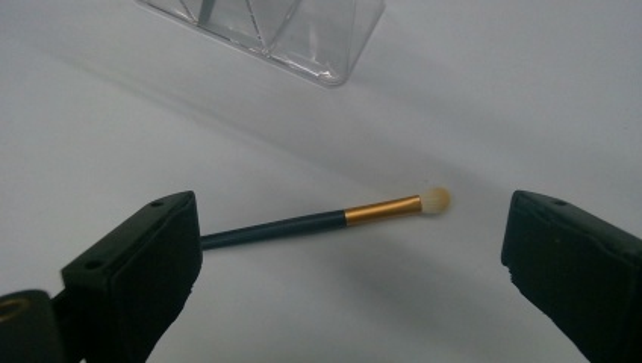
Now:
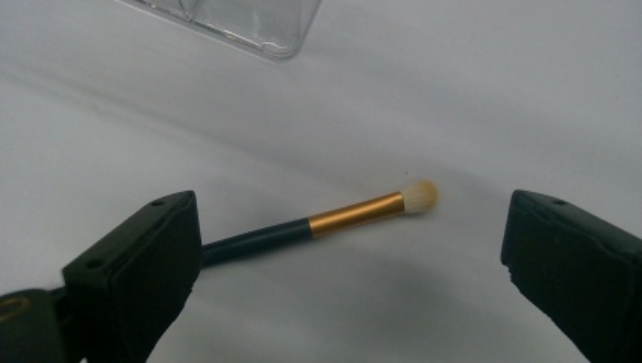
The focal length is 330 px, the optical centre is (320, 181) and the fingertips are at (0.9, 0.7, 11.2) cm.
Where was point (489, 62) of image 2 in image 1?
[506, 91]
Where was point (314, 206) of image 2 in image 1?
[343, 201]
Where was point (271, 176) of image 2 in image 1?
[310, 176]
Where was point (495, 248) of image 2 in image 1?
[497, 249]
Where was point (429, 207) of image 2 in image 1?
[443, 210]
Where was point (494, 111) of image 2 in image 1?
[506, 130]
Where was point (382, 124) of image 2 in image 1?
[408, 139]
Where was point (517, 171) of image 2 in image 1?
[522, 178]
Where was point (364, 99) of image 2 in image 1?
[395, 118]
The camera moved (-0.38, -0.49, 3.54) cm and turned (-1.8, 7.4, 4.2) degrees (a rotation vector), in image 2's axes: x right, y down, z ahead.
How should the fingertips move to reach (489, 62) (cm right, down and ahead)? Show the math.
Match in image 1: (506, 91)
Lens distortion: small
With the camera's turn undone = (506, 91) rotated by (1.8, -7.4, -4.2) degrees = (448, 74)
Parallax in x = 448 - 489 = -41 px
Pixels from centre = 448 - 320 = 128 px
Depth = (focal length * move right - pixels from centre * move ahead) / parallax = (330 * (-0.38) - 128 * 3.54) / (-41) = (-125.4 - 453.12) / (-41) = -578.52 / (-41) = 14.1 cm
Right of the camera = (x - centre x) * depth / focal length = (489 - 320) * 14.1 / 330 = 7.2 cm
Down from the camera = (y - centre y) * depth / focal length = (62 - 181) * 14.1 / 330 = -5.1 cm
From the fingertips = (right, down, depth) - fingertips = (7.2, -5.1, 14.1) - (0.9, 0.7, 11.2) = (6.3, -5.8, 2.9) cm
Would the fingertips close on that exact spot? no
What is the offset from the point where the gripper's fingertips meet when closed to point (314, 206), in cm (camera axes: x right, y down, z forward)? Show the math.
Match in image 1: (343, 201)
Lens distortion: small
With the camera's turn undone = (343, 201) rotated by (1.8, -7.4, -4.2) degrees = (301, 190)
Parallax in y = 190 - 206 = -16 px
Pixels from centre = 190 - 181 = 9 px
Depth = (focal length * move down - pixels from centre * move ahead) / parallax = (330 * (-0.49) - 9 * 3.54) / (-16) = (-161.7 - 31.86) / (-16) = -193.56 / (-16) = 12.1 cm
Right of the camera = (x - centre x) * depth / focal length = (314 - 320) * 12.1 / 330 = -0.2 cm
Down from the camera = (y - centre y) * depth / focal length = (206 - 181) * 12.1 / 330 = 0.9 cm
From the fingertips = (right, down, depth) - fingertips = (-0.2, 0.9, 12.1) - (0.9, 0.7, 11.2) = (-1.1, 0.2, 0.9) cm
Would the fingertips close on that exact spot? maybe
